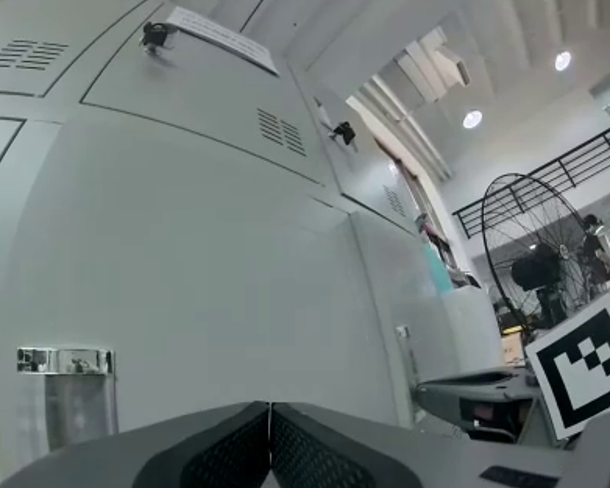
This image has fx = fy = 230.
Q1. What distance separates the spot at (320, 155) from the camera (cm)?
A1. approx. 33.2 cm

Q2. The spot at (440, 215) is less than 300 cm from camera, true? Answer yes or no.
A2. no

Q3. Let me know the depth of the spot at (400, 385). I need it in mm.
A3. approx. 216 mm

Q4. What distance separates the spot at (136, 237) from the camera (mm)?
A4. approx. 112 mm

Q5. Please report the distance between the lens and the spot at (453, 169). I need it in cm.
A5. approx. 537.5 cm

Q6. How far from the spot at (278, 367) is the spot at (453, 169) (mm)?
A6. approx. 6663 mm

